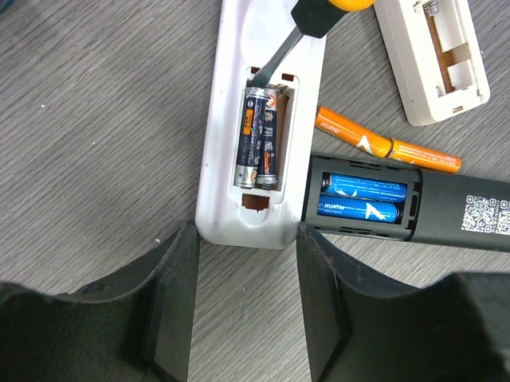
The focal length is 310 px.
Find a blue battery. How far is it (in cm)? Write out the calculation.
Pixel: (335, 183)
Opposite edges: (362, 198), (365, 178)
Size in pixels = √((365 - 362)² + (198 - 178)²) = 20 px
Actual size ≈ 1.0 cm
Depth = focal length · actual size / size in pixels = 310 · 1.0 / 20 = 15.5 cm
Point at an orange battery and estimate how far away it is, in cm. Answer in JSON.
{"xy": [330, 122], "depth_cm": 15.2}
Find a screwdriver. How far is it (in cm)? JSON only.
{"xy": [315, 16], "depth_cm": 9.2}
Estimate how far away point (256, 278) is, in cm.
16.0
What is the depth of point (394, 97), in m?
0.167
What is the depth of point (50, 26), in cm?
13.4
